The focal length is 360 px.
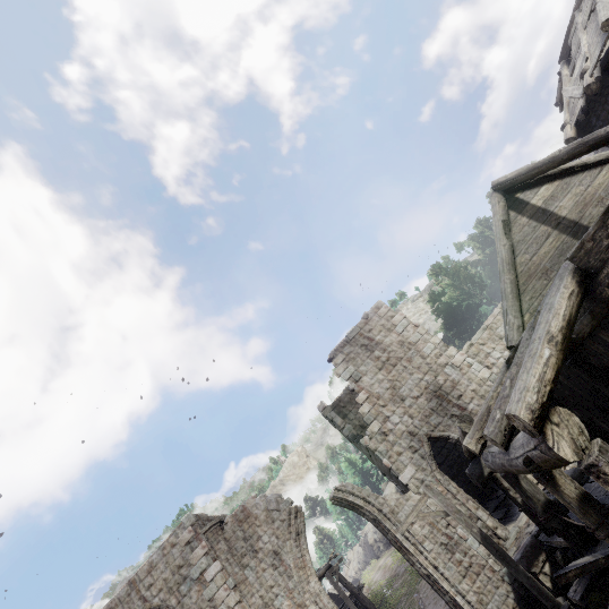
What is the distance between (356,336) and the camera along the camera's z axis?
18.5 m

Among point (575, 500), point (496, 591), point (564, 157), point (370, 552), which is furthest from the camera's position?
point (370, 552)

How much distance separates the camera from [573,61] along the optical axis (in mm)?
17057

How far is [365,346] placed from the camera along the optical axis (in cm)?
1811

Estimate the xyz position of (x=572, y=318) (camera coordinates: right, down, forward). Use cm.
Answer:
(365, 18, 496)

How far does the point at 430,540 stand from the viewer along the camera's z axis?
542 inches

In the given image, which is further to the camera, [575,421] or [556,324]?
[556,324]

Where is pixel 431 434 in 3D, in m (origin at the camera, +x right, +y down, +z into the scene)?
(5.32, 5.35, 15.42)

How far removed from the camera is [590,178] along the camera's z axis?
10952 mm

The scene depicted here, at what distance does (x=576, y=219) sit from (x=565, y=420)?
335 inches

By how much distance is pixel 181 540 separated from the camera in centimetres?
1526

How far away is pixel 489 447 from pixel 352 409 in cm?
1463

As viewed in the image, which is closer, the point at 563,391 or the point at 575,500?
the point at 575,500

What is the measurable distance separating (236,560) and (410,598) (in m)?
15.7

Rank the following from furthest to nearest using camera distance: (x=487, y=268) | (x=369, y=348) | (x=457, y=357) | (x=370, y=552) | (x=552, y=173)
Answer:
(x=487, y=268) → (x=370, y=552) → (x=369, y=348) → (x=457, y=357) → (x=552, y=173)

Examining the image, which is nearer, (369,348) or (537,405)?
(537,405)

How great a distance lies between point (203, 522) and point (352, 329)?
10.9 m

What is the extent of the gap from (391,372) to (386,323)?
2.61m

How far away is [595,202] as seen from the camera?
34.7 ft

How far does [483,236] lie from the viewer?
67357mm

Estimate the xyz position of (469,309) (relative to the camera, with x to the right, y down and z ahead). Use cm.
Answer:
(2352, 60, 5179)

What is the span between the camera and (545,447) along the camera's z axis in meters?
4.68

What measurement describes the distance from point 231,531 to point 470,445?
1149 cm
